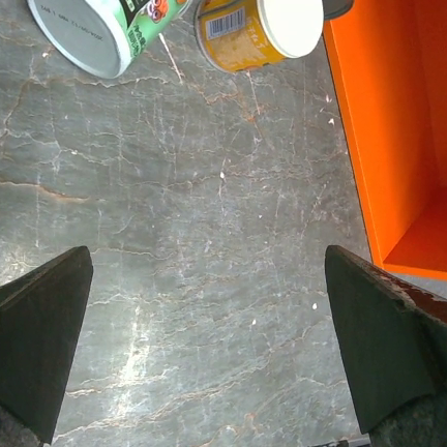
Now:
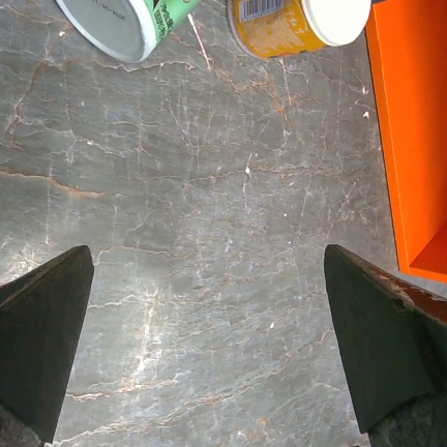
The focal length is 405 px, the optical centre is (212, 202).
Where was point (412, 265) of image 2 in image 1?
[386, 261]
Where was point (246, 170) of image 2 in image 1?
[221, 175]
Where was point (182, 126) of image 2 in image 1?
[159, 136]
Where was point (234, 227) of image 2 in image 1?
[212, 228]
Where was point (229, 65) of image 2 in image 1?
[199, 79]
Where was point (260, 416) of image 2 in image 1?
[247, 411]
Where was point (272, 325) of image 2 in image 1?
[254, 322]
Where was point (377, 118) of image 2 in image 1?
[342, 124]
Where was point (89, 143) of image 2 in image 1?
[73, 153]
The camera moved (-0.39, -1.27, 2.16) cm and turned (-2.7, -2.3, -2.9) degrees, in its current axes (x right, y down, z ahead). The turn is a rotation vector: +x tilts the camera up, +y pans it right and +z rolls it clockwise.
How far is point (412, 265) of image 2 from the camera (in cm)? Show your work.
In image 1: (386, 261)
Lens distortion: small
Without the rotation = (386, 261) rotated by (2.7, 2.3, 2.9) degrees = (402, 252)
Parallax in y = 252 − 265 = -13 px
Pixels from centre = 252 − 202 = 50 px
Depth = (focal length × move down − pixels from centre × move ahead) ÷ parallax = (405 × (-1.27) − 50 × 2.16) ÷ (-13) = (-514.35 − 108) ÷ (-13) = -622.35 ÷ (-13) = 47.9 cm
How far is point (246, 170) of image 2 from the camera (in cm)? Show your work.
In image 1: (221, 175)
Lens distortion: small
Without the rotation = (221, 175) rotated by (2.7, 2.3, 2.9) degrees = (239, 157)
Parallax in y = 157 − 170 = -13 px
Pixels from centre = 157 − 202 = -45 px
Depth = (focal length × move down − pixels from centre × move ahead) ÷ parallax = (405 × (-1.27) − (-45) × 2.16) ÷ (-13) = (-514.35 − (-97.2)) ÷ (-13) = -417.15 ÷ (-13) = 32.1 cm
